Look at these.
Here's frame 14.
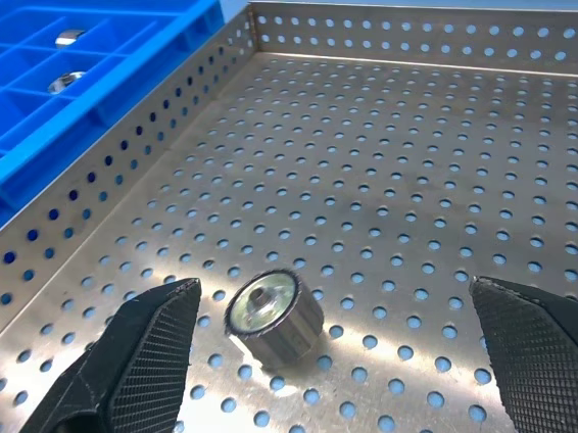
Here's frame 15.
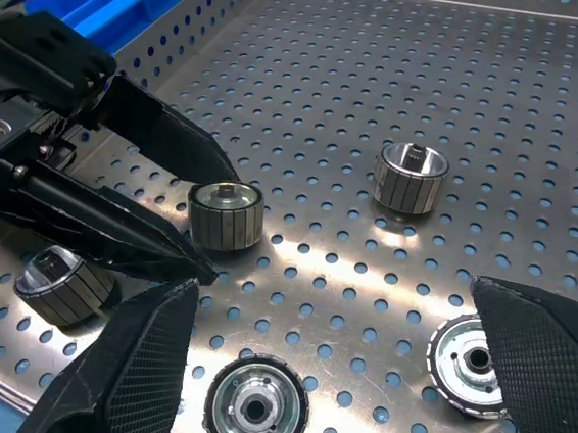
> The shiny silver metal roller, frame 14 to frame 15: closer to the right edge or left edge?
Right edge
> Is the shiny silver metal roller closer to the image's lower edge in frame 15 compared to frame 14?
No
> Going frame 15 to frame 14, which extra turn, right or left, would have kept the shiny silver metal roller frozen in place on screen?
Left
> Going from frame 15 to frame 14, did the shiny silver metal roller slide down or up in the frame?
Down
